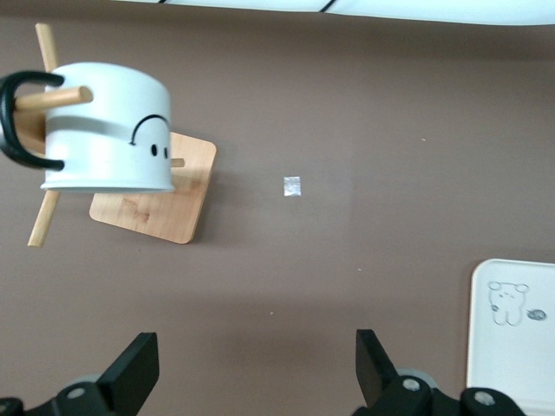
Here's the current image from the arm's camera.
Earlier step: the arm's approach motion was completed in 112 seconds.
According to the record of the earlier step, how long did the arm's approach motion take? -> The arm's approach motion took 112 seconds.
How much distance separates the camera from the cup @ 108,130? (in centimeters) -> 23.1 cm
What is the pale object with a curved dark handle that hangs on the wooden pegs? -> A mug
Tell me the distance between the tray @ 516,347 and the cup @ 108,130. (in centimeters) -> 59.7 cm
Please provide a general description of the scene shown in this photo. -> A pale mug with a dark handle and a simple drawn face hangs on a wooden stand at the left, above a plain brownish surface. A small pale square lies near the middle, and part of a white tray-like item with a line drawing is visible at the right. Two black gripper fingers extend into view from the bottom edge.
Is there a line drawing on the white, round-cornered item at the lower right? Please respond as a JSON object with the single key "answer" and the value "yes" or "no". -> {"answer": "yes"}
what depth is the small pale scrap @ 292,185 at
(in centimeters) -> 51.6 cm
